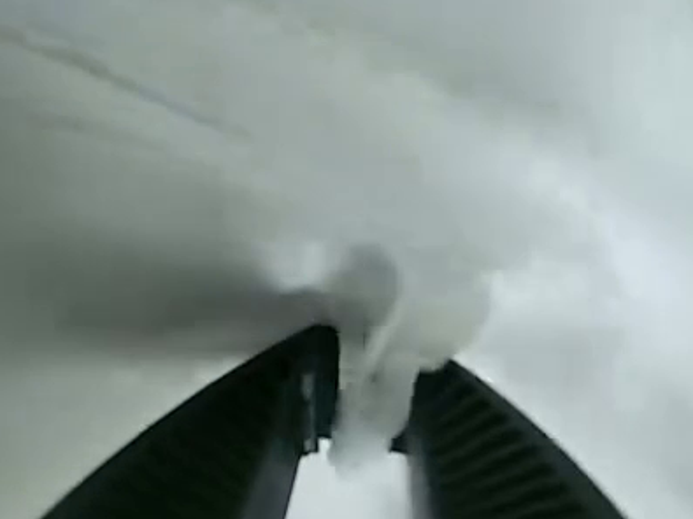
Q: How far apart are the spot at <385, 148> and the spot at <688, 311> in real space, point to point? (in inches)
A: ~2.3 in
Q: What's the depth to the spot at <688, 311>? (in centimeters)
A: ~13.4 cm
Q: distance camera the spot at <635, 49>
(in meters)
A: ~0.114 m
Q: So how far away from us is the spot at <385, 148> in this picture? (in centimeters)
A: ~11.8 cm
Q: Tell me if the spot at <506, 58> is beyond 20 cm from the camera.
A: No
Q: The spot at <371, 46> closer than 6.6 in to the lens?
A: Yes
